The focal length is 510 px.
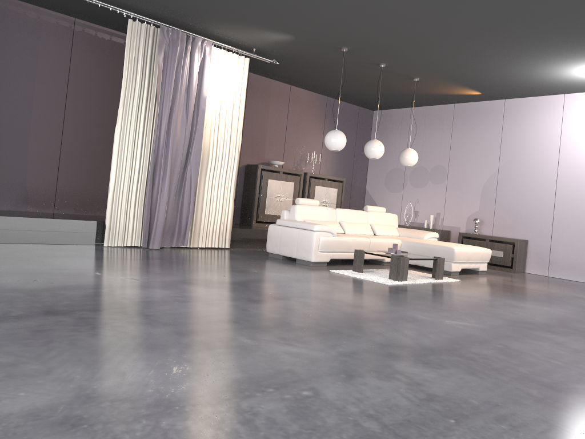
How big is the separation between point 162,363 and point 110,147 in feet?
18.8

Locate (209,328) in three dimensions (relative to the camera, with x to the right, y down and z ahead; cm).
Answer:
(-48, 77, 290)

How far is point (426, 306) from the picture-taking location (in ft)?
14.2

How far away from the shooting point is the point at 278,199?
9.04m

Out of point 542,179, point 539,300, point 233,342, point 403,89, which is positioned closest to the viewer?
point 233,342

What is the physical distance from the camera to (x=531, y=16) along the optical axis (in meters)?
5.38

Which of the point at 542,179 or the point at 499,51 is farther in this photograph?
the point at 542,179

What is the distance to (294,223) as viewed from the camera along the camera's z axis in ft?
21.7

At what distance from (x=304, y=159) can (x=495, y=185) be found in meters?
3.55

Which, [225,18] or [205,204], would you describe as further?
[205,204]

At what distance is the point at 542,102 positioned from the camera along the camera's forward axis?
8552 mm

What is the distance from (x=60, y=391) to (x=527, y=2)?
5.24 metres

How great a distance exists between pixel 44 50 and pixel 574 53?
6.86 meters

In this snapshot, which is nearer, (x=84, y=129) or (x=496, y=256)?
(x=84, y=129)

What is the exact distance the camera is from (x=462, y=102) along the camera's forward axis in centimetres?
963

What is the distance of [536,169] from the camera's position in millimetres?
8537

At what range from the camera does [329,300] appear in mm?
4152

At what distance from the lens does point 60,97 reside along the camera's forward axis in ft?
22.6

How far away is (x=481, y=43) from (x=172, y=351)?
18.3 feet

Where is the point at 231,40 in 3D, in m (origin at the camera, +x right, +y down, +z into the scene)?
(-0.88, -2.21, 7.27)

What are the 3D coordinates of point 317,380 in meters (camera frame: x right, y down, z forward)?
(0.11, 0.82, 2.22)

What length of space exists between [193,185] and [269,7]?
250cm

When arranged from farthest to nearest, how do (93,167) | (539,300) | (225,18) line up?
(93,167) > (225,18) > (539,300)
